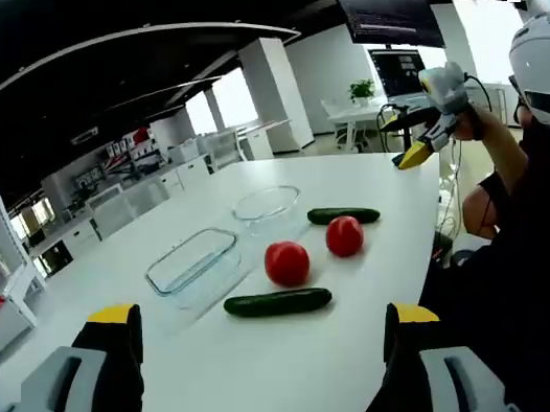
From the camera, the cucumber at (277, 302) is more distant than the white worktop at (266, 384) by 0.09 m.
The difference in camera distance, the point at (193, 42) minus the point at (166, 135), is -2.90 m.
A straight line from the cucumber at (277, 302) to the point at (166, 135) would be 6.74 m long.
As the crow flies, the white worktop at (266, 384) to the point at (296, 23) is 4.90 m.
